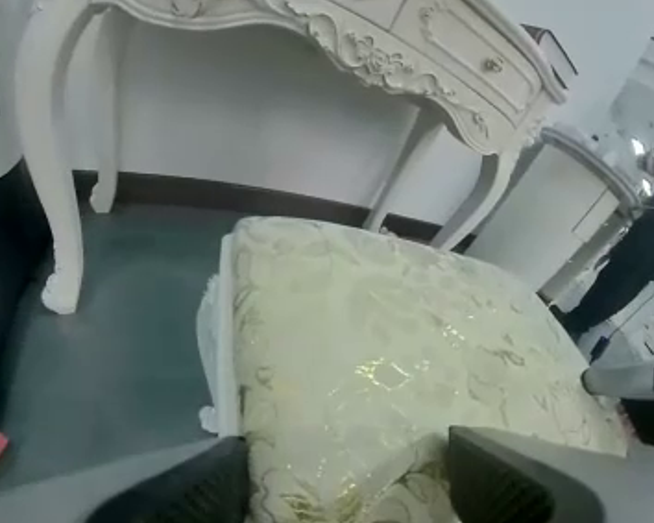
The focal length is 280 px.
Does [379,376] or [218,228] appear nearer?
[379,376]

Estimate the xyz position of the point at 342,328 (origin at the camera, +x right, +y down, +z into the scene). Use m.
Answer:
(0.007, 0.028, 0.114)

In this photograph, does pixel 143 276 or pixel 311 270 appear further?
pixel 143 276

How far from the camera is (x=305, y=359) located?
102 millimetres

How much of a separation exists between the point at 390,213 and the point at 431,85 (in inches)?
30.97

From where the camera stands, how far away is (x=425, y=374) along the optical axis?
112 mm

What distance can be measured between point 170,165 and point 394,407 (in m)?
0.902

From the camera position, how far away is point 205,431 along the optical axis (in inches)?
15.98

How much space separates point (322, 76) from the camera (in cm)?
75.6

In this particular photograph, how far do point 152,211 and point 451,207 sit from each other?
4.174ft

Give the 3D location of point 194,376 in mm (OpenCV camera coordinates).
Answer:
(-256, 212, 477)

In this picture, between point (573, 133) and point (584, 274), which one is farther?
point (584, 274)

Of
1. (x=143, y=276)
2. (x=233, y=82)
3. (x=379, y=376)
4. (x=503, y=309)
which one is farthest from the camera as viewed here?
(x=233, y=82)

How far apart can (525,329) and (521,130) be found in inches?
25.15

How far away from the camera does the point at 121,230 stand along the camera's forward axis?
2.225 ft

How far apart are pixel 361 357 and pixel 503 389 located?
0.265ft

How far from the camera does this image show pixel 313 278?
4.85 inches

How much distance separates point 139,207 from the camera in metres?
0.774

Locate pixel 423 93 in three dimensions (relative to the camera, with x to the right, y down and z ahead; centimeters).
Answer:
(16.6, -30.3, 45.1)

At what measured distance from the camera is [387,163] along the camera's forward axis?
103.7 centimetres

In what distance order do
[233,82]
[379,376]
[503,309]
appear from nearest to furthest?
[379,376] < [503,309] < [233,82]

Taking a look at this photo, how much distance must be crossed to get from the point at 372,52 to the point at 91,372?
0.706m

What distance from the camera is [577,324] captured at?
113.0 cm
